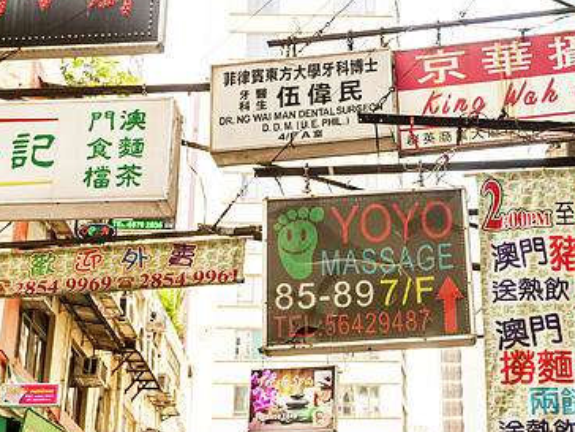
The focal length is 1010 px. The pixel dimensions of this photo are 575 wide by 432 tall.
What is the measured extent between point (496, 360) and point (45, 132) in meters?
4.49

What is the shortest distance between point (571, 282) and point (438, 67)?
2.54m

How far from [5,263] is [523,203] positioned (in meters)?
6.82

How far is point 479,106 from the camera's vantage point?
966 centimetres

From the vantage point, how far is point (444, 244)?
9.42 m

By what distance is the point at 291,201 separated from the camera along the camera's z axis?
9973mm

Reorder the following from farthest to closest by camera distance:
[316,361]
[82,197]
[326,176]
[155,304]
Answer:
[316,361], [155,304], [326,176], [82,197]

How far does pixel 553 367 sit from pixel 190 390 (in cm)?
3332

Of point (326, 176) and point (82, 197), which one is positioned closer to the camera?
point (82, 197)

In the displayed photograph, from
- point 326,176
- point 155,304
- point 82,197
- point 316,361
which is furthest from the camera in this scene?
point 316,361

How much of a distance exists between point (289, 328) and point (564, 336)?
251 centimetres

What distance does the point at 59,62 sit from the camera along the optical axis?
2245cm

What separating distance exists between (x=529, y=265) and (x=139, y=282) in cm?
491

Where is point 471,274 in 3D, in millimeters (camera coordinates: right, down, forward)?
(1742, 549, 9394)

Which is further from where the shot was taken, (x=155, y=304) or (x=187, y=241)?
(x=155, y=304)

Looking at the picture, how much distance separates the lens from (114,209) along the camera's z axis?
29.0 ft

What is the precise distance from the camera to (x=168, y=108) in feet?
30.5

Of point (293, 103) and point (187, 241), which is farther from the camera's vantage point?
point (187, 241)

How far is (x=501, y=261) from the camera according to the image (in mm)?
9085

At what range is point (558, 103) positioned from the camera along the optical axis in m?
9.43

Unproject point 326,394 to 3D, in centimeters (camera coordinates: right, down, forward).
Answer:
(94, 437, 2436)

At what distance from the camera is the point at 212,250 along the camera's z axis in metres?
12.0

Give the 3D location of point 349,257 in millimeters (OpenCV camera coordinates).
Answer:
(592, 390, 9483)
